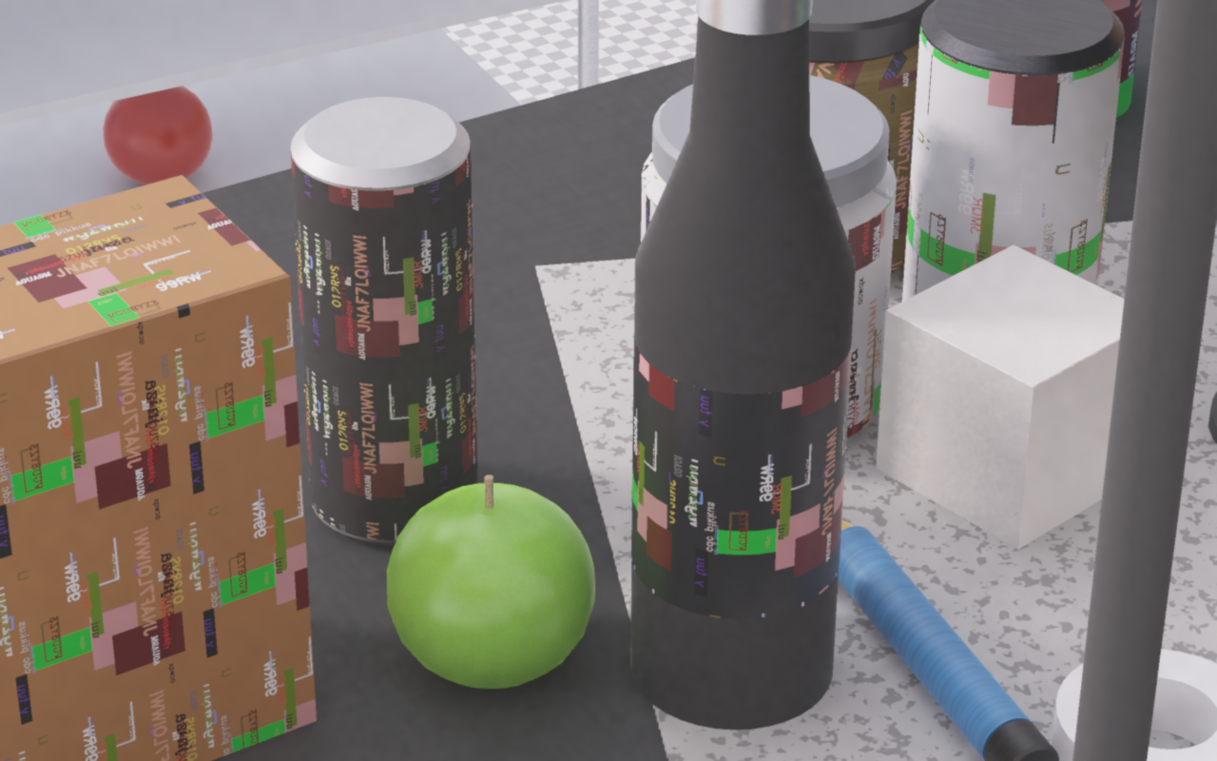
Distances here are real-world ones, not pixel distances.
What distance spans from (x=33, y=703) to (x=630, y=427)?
259 mm

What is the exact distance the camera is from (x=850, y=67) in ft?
3.413

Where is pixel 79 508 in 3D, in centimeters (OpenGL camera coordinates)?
(-13.8, -3.3, -80.1)

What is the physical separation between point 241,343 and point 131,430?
3.6cm

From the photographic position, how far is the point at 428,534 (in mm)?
875

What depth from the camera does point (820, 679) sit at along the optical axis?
2.912ft

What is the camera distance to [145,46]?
2.032m

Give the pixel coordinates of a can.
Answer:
(385,311)

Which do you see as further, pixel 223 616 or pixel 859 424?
pixel 859 424

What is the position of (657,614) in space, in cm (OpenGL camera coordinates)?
(1.4, -6.7, -87.1)

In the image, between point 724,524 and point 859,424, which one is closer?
point 724,524

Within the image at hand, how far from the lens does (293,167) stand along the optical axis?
90.2 centimetres

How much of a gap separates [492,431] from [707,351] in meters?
0.211

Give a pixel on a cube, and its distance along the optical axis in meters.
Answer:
(1001, 394), 0.935 meters

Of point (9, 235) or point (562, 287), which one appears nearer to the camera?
point (9, 235)

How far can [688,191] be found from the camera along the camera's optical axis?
80.6cm

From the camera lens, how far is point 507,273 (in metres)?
1.099

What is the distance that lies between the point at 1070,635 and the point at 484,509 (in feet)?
0.602

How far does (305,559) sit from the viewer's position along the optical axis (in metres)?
0.853
